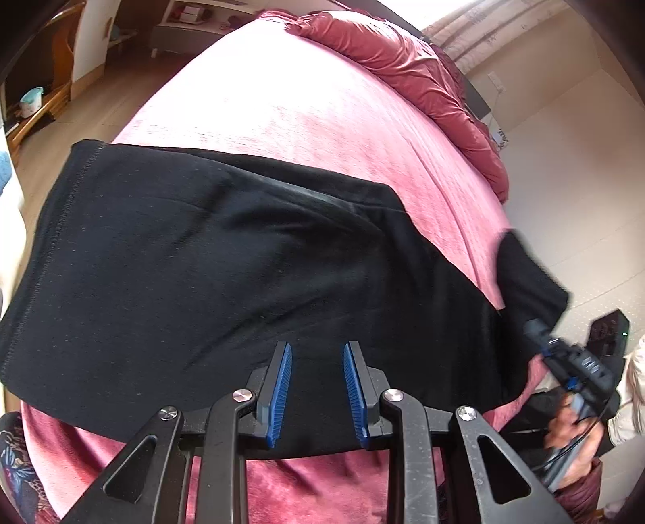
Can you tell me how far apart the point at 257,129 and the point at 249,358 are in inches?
9.43

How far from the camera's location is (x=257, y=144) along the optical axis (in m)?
0.228

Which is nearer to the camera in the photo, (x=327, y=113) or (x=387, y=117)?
(x=327, y=113)

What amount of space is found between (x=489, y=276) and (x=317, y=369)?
1.655ft

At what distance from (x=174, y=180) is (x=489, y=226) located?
2.827 ft

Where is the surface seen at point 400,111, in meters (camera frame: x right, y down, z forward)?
(0.256, -0.525, 0.604)

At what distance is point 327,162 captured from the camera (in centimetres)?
27.4

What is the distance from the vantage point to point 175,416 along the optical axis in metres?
0.060

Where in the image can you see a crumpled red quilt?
(403,61)

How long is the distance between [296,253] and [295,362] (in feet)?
0.275

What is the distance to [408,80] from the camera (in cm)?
71.8

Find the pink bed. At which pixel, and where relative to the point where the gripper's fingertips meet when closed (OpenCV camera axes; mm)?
(323, 121), offset (9, -272, 183)

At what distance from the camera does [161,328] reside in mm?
128

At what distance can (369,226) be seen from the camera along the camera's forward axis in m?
0.247

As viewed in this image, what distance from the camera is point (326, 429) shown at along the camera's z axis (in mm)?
157

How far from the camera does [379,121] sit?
0.443 metres

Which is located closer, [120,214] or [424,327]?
[120,214]

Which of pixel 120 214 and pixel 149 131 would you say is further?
pixel 149 131

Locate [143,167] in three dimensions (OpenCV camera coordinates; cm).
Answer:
(-14.2, -9.3, 15.0)
